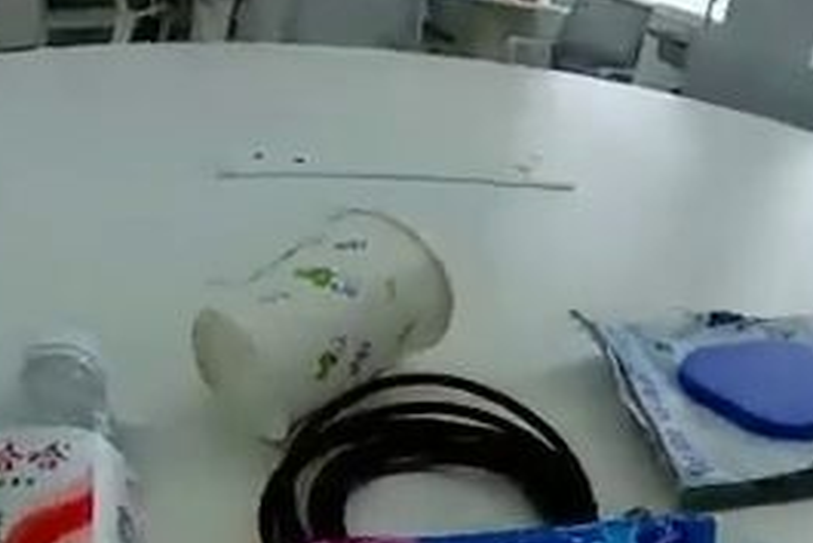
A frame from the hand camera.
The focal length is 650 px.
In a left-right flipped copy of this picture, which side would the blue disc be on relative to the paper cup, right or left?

left

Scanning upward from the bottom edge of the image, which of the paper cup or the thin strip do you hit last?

the thin strip

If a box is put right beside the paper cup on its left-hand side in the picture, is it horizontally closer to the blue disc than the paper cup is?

no

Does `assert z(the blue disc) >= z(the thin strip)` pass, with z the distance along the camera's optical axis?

no

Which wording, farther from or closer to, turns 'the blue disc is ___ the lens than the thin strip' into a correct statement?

closer to

